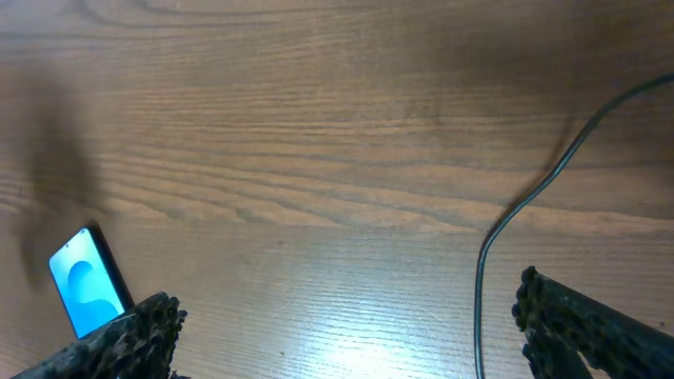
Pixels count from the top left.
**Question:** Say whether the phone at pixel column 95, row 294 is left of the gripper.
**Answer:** yes

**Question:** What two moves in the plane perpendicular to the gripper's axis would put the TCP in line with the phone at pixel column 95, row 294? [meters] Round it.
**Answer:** left by 0.25 m, then down by 0.17 m

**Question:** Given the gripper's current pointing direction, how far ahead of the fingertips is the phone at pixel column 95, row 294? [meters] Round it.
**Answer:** 0.20 m

